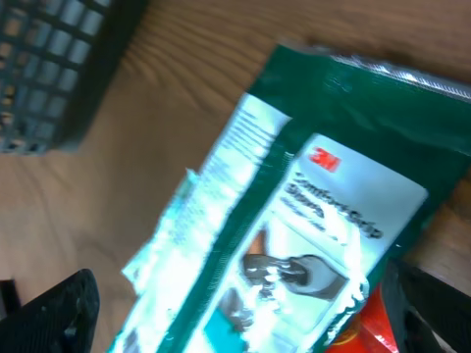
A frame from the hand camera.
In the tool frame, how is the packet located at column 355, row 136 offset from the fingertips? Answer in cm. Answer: 5.9 cm right / 2.5 cm up / 7.5 cm forward
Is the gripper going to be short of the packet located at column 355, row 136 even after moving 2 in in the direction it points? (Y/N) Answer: Y
